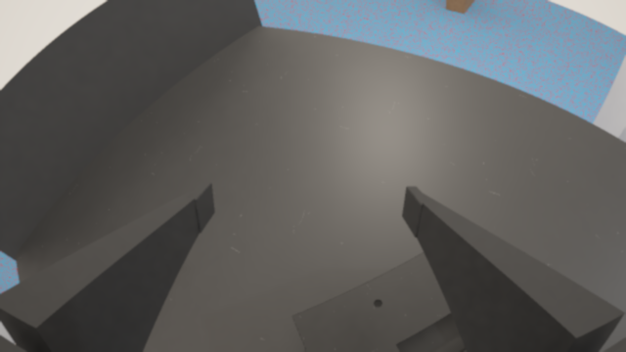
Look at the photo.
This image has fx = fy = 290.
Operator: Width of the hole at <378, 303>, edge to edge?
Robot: About 0.6 cm
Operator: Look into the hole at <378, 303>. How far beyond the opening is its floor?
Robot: About 0.4 cm
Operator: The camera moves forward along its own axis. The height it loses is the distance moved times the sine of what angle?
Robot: About 51 degrees
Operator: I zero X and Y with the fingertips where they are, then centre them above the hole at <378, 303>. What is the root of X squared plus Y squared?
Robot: About 5.2 cm
